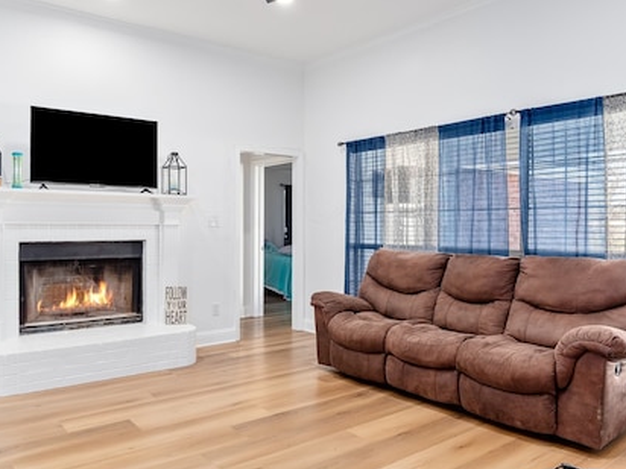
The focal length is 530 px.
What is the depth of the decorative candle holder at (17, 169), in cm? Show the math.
Endpoints: (17, 150), (17, 188)
Actual size ≈ 30.0 cm
Size in pixels = 188 − 150 = 38 px
Distance from the camera = focal length × actual size ÷ size in pixels = 530 × 30.0 ÷ 38 = 418.4 cm
